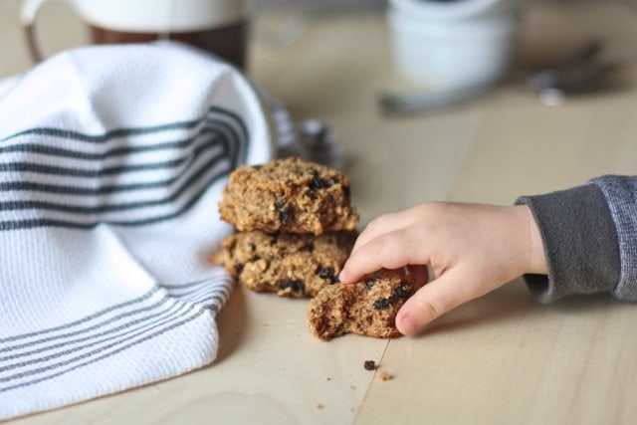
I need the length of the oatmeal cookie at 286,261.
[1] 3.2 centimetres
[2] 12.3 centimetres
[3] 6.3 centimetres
3
